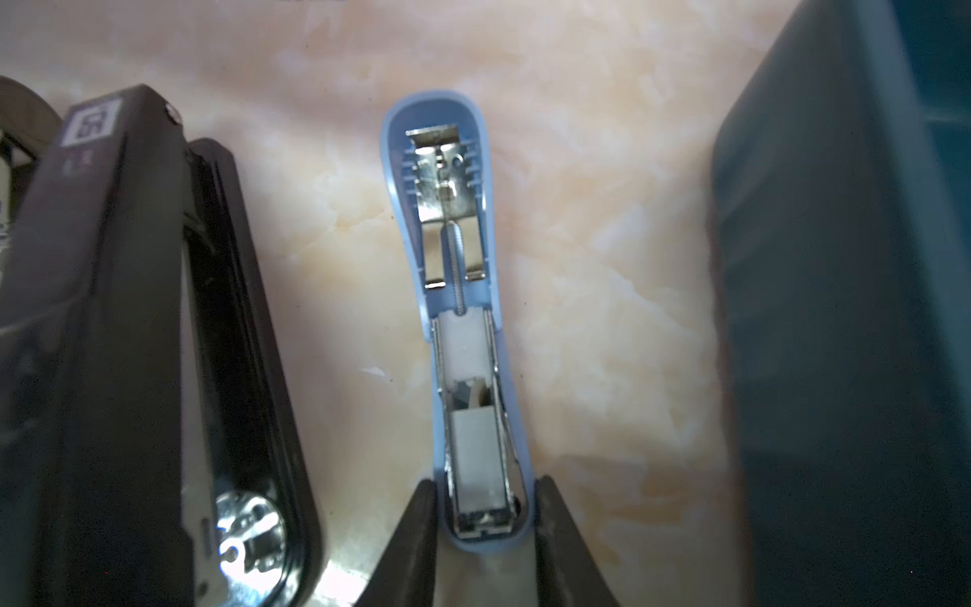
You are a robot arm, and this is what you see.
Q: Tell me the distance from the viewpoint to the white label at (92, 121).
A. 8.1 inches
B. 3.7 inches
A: B
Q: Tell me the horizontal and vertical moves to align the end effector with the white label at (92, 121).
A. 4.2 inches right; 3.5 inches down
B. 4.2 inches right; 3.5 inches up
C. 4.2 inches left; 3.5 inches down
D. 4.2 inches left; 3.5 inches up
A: D
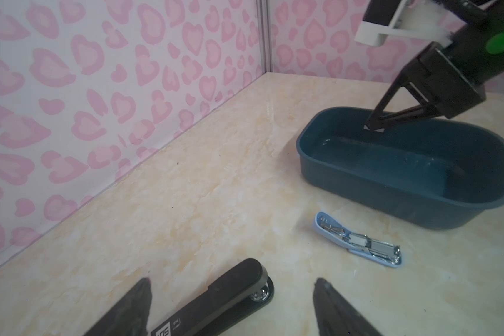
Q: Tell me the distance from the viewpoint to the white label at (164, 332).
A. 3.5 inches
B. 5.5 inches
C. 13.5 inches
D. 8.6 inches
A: D
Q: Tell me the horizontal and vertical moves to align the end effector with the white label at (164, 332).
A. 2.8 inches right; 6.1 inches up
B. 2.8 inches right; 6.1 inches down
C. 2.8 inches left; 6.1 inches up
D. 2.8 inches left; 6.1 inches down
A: D
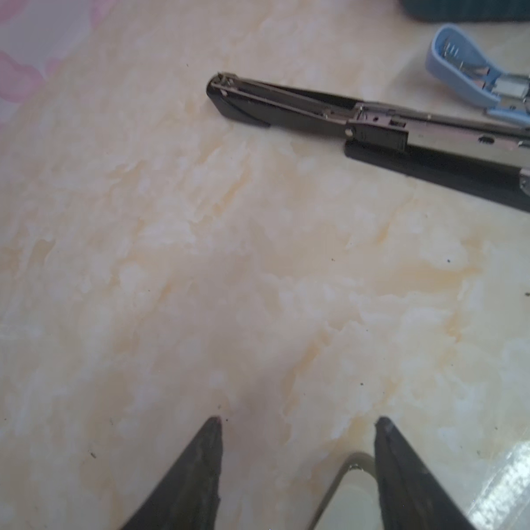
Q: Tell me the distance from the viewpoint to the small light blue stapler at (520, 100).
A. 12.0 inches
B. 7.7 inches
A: B
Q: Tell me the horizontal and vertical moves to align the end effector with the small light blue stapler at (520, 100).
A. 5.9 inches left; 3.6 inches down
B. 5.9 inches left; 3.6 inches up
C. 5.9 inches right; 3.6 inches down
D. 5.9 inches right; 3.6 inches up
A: D
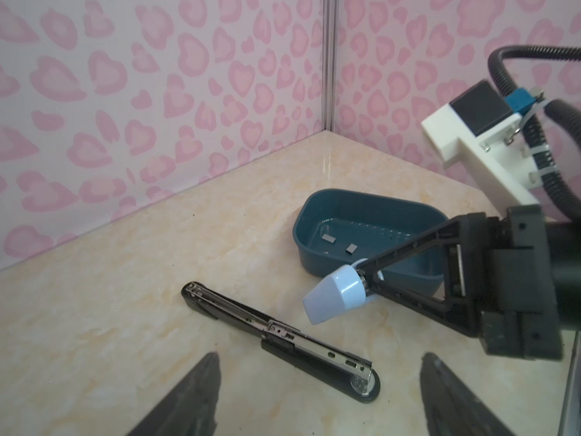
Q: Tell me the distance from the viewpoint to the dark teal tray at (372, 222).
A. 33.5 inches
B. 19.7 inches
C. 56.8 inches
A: B
